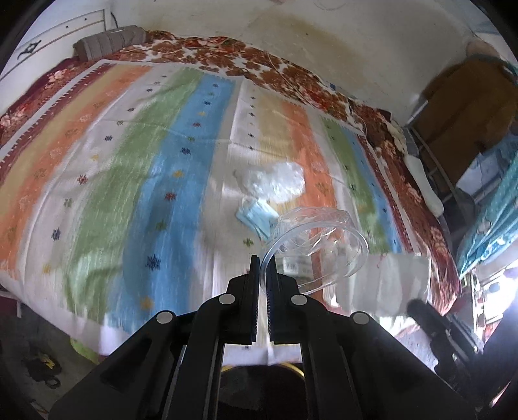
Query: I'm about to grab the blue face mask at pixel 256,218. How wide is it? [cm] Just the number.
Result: 7.7
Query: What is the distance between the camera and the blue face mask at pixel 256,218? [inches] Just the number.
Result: 13.5
